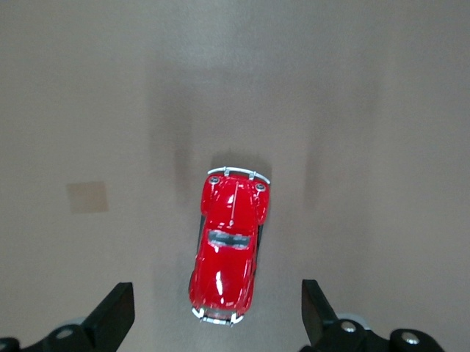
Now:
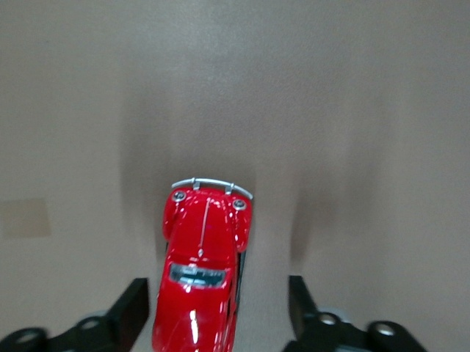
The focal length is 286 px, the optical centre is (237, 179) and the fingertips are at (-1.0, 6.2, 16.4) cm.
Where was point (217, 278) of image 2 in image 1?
[243, 242]
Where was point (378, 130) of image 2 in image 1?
[368, 131]
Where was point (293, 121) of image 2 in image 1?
[302, 123]
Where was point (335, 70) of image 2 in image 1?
[335, 84]
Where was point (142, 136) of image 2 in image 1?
[177, 133]
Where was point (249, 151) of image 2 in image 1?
[267, 146]
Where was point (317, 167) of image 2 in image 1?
[320, 159]
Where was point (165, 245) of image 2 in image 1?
[200, 217]
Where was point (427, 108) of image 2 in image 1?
[407, 115]
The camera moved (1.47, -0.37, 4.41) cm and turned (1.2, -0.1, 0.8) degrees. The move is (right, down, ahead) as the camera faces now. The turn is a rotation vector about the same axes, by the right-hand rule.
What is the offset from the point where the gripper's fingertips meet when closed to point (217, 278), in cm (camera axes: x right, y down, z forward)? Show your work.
In image 1: (243, 242)
Lens distortion: small
With the camera's turn undone = (243, 242) rotated by (-1.2, 0.1, -0.8) degrees = (244, 248)
Parallax in y = 248 - 278 = -30 px
Pixels from centre = 248 - 179 = 69 px
Depth = (focal length * move down - pixels from centre * move ahead) / parallax = (286 * (-0.37) - 69 * 4.41) / (-30) = (-105.82 - 304.29) / (-30) = -410.11 / (-30) = 13.7 cm
Right of the camera = (x - centre x) * depth / focal length = (217 - 237) * 13.7 / 286 = -1.0 cm
Down from the camera = (y - centre y) * depth / focal length = (278 - 179) * 13.7 / 286 = 4.7 cm
Offset = (right, down, depth) - fingertips = (-1.0, 4.7, 13.7) - (-1.0, 6.2, 16.4) = (0.0, -1.5, -2.7) cm
Would the fingertips close on that exact spot? maybe
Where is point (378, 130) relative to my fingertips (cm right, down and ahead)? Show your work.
In image 1: (368, 131)
Lens distortion: small
With the camera's turn undone = (368, 131) rotated by (-1.2, 0.1, -0.8) degrees = (368, 135)
Parallax in x = 368 - 378 = -10 px
Pixels from centre = 368 - 237 = 131 px
Depth = (focal length * move right - pixels from centre * move ahead) / parallax = (286 * 1.47 - 131 * 4.41) / (-10) = (420.42 - 577.71) / (-10) = -157.29 / (-10) = 15.7 cm
Right of the camera = (x - centre x) * depth / focal length = (378 - 237) * 15.7 / 286 = 7.7 cm
Down from the camera = (y - centre y) * depth / focal length = (130 - 179) * 15.7 / 286 = -2.7 cm
Offset = (right, down, depth) - fingertips = (7.7, -2.7, 15.7) - (-1.0, 6.2, 16.4) = (8.7, -8.9, -0.7) cm
Would the fingertips close on that exact spot? no
